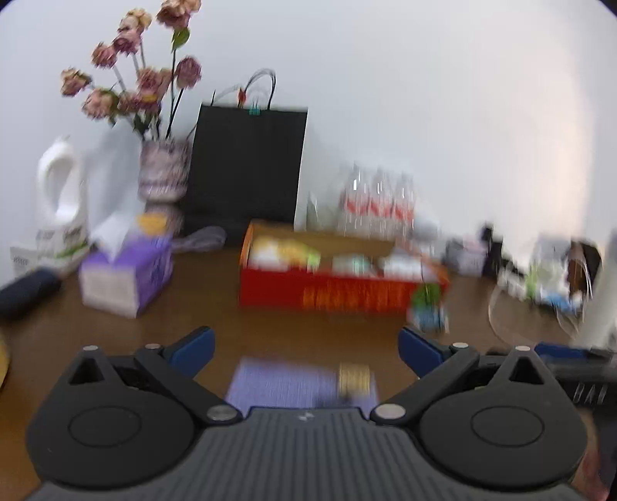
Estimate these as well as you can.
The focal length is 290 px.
Tell me whether the small potted plant toy at pixel 426,308 is closer to the camera than the purple tissue box at pixel 123,275. Yes or no? -> No
From this vantage point, how far off is the red cardboard box at pixel 339,295 in centimetres? Tell me briefly. -> It's 40.1cm away.
What's the depth of the surface at 316,214 in this frame in centimetres? Tell me briefly. -> Close to 70.5cm.
Give an estimate of the distance between the surface at 445,59 and the purple tissue box at pixel 123,275. In centimetres, please. Tell me briefly. -> About 88.8cm, straight-line.
Which is the more faraway one, the surface at 445,59 or the surface at 262,282? Tell me briefly. -> It's the surface at 445,59.
Depth-wise, the surface at 61,251 or the surface at 357,160: which comes first? Tell me briefly. -> That would be the surface at 61,251.
Distance from the small potted plant toy at pixel 426,308 to the red cardboard box at pixel 339,295 in centimetres? Tell me briefly. -> Around 14.8cm.
Looking at this photo, what's the depth of the surface at 141,209 in centimetres? Tell me briefly. -> About 71.8cm.
